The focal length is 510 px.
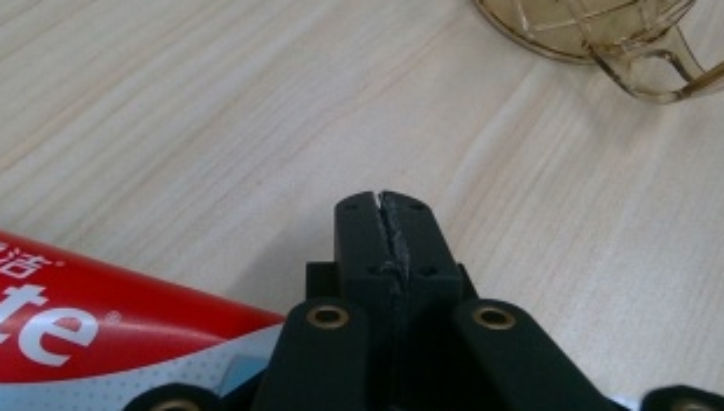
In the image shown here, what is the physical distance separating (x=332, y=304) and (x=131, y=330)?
0.029 meters

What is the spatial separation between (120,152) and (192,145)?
0.018m

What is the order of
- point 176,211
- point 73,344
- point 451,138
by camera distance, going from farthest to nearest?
point 451,138 → point 176,211 → point 73,344

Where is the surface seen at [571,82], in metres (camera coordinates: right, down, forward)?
(0.063, -0.037, 0.157)

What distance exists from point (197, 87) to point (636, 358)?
5.18 inches

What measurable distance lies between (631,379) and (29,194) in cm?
15.1

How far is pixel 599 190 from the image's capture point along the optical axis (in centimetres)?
14.3

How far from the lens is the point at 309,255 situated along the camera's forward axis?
0.123m

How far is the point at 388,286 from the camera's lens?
0.078m

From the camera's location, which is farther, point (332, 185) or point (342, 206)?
point (332, 185)

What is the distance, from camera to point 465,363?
2.66 inches

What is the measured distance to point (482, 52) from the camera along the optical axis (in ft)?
0.517

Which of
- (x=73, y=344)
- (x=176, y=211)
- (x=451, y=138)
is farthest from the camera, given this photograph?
(x=451, y=138)

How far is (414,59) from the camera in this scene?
15.3 centimetres

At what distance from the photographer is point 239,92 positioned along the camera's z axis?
0.457 ft

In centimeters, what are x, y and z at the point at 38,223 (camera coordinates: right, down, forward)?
(-7.7, 0.4, 11.6)

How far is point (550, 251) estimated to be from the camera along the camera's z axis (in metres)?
0.133

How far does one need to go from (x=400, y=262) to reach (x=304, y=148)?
0.061m

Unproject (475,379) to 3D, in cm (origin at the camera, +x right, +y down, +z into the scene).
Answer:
(1.4, 2.2, 6.5)

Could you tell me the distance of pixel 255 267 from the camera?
12.0 cm

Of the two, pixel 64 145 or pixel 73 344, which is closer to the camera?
pixel 73 344

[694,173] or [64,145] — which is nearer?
[64,145]

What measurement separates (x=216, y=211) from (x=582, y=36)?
0.116 metres
